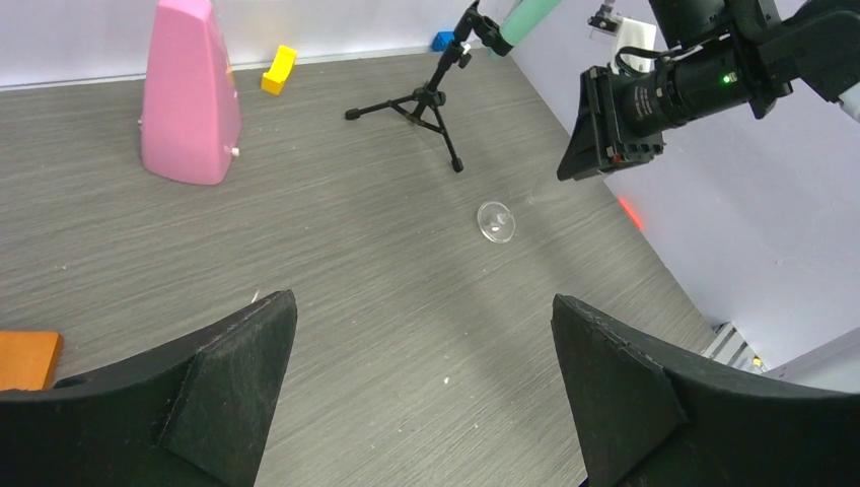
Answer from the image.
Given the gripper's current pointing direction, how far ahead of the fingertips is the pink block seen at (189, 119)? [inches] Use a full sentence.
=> The pink block seen at (189, 119) lies ahead of the gripper tips, along the gripper axis, by 12.0 in.
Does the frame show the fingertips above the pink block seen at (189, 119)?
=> No.
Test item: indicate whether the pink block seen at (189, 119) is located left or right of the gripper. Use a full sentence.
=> To center on the pink block seen at (189, 119), the arm must translate left.
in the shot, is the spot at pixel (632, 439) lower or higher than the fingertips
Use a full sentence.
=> In the shot, the spot at pixel (632, 439) appears lower than the fingertips.
